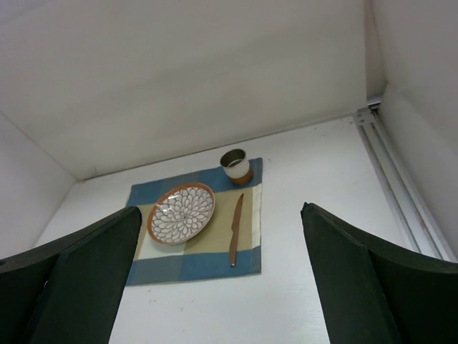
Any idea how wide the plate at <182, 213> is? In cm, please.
20.1 cm
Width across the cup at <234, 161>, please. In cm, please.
7.2 cm
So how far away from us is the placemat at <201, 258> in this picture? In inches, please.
26.7 in
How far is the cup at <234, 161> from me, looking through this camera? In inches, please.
31.3 in
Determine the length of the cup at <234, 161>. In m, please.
0.102 m
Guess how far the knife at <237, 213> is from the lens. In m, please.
0.737 m
